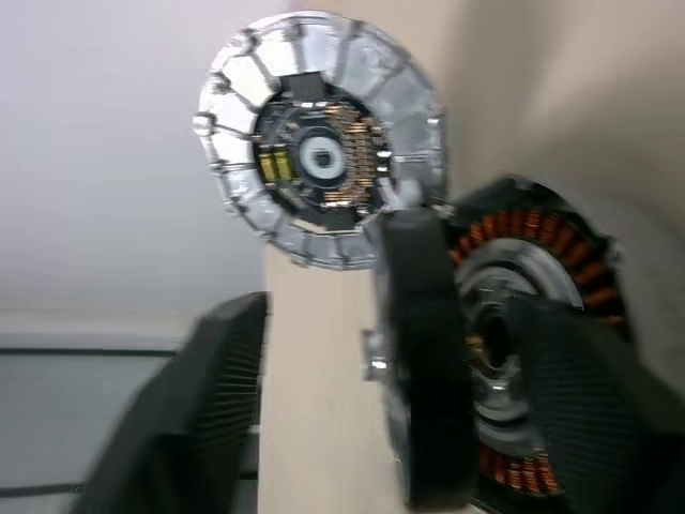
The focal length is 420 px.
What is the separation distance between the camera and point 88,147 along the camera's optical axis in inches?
33.82

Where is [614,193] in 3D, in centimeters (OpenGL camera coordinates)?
(7.6, 1.8, -11.5)

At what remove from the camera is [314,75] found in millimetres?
129

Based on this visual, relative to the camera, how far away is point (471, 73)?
0.584ft

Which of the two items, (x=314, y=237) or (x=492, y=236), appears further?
(x=314, y=237)

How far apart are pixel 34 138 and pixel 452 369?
3.302 ft

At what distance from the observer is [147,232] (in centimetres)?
113.7

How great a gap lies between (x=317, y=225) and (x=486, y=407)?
0.282 feet

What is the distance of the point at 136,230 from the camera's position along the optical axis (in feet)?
3.702

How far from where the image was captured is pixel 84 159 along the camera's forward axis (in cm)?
88.7

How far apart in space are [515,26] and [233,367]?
0.156 metres

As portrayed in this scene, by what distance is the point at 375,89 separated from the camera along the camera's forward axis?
12.5 centimetres

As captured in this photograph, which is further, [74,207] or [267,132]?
[74,207]

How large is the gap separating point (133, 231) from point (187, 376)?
3.879ft

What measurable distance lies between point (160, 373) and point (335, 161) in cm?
9.8

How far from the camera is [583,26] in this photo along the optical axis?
0.127m

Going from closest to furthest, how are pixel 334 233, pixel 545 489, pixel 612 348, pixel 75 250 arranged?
pixel 612 348, pixel 545 489, pixel 334 233, pixel 75 250

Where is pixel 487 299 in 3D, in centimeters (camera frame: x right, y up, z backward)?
(4.4, -1.2, -12.3)

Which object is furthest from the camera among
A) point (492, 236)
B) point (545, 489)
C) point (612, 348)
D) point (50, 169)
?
point (50, 169)

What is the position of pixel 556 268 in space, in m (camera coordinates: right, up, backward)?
(0.053, -0.002, -0.102)

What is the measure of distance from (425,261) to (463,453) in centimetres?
3.7

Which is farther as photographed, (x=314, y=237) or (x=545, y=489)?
(x=314, y=237)

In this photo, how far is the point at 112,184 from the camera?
0.965m
